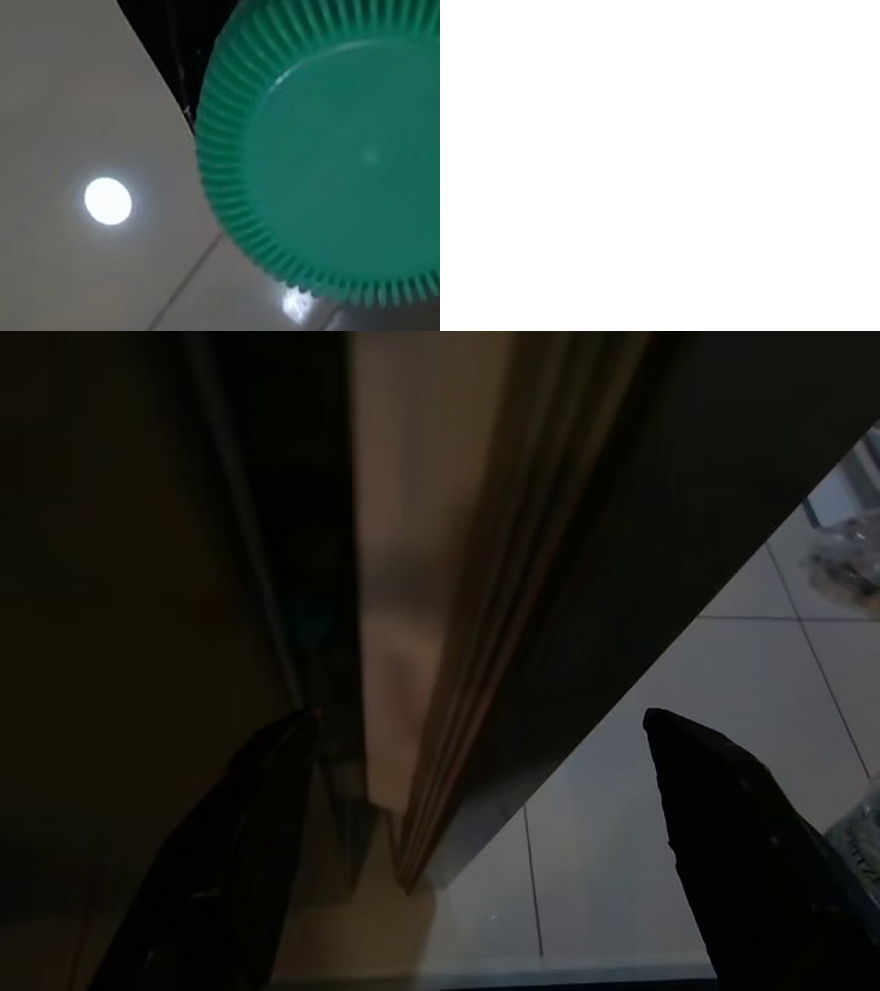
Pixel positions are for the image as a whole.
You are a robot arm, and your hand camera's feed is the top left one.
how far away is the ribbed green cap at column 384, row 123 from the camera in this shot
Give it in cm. 5.9 centimetres
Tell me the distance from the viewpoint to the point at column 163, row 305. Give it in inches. 28.2 inches
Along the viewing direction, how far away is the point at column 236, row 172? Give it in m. 0.065 metres
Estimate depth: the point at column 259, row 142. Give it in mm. 63 millimetres
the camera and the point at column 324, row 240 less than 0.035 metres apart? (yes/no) no
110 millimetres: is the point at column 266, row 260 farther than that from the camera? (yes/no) no
